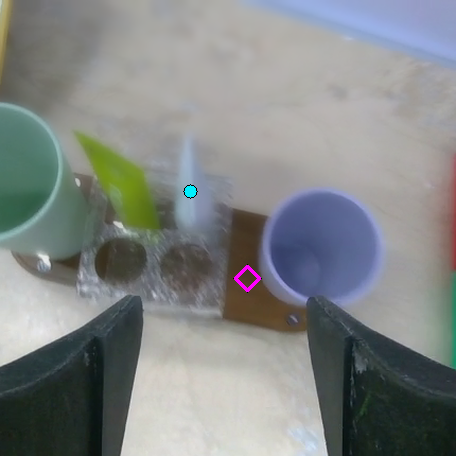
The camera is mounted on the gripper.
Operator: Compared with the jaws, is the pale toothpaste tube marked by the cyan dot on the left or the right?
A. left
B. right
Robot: A.
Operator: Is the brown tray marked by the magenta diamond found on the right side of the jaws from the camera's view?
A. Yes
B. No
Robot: A.
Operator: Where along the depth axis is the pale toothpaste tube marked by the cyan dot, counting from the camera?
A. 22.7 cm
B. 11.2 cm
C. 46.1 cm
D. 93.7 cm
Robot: A.
